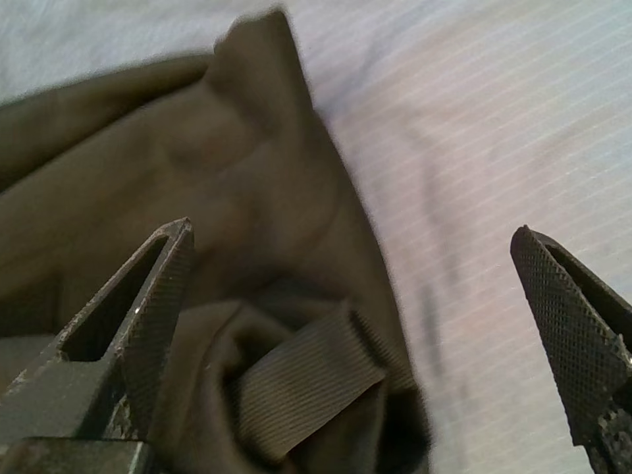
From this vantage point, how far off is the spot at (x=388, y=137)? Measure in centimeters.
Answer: 23.8 centimeters
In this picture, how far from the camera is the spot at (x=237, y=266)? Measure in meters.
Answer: 0.209 meters
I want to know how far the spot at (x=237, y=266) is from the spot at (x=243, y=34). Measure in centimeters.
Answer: 11.0 centimeters
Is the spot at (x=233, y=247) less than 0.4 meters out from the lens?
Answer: Yes
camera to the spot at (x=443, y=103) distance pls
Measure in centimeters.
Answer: 23.3 centimeters
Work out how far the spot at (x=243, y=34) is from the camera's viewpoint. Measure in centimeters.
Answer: 19.9 centimeters
